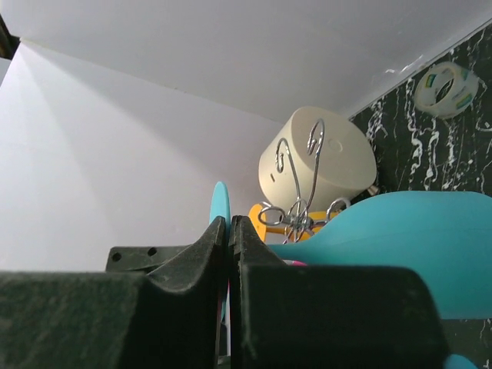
How wide is the tape roll at x=444, y=74, so I know how far to open the claw? Round it. Spell it out.
Ten centimetres

Distance of the white cylinder at x=347, y=163 from the lens? Round it. Spell it out.
Sixty-eight centimetres

I want to know how far the tape roll at x=444, y=74 is from the camera. Round it. Spell it out.
Fifty-eight centimetres

